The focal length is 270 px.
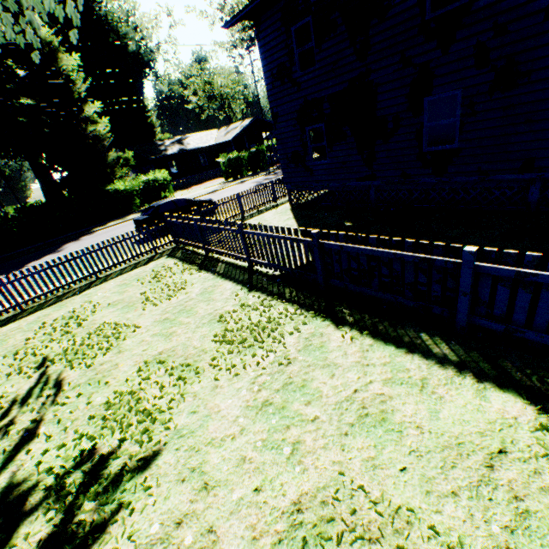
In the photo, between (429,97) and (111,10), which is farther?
(111,10)

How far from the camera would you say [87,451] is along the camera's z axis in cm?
407

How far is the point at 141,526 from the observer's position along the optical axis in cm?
307

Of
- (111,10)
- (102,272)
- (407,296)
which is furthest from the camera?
(111,10)

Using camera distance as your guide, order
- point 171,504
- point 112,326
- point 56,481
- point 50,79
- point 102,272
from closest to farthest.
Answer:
point 171,504 < point 56,481 < point 112,326 < point 102,272 < point 50,79

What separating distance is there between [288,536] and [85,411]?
4.02m

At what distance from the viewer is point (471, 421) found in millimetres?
3295

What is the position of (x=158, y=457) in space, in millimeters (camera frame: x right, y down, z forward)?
(-1585, 2497, 3742)

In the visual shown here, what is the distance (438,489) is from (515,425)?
125cm

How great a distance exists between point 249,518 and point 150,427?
209 centimetres

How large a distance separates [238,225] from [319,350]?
15.1 ft

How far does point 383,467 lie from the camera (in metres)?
3.07

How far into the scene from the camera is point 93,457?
3.90 meters

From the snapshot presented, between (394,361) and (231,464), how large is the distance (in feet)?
9.10

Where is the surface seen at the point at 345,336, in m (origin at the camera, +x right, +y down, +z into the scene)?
(1.30, 1.14, 5.05)

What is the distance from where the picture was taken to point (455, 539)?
245cm

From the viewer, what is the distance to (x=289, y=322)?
5.75 m

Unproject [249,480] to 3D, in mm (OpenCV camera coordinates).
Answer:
(-299, 2437, 3242)

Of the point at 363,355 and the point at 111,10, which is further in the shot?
the point at 111,10

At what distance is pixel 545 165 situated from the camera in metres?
7.38

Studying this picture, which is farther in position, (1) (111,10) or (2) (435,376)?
(1) (111,10)

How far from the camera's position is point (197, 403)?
441 cm

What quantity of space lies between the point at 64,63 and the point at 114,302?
27889mm
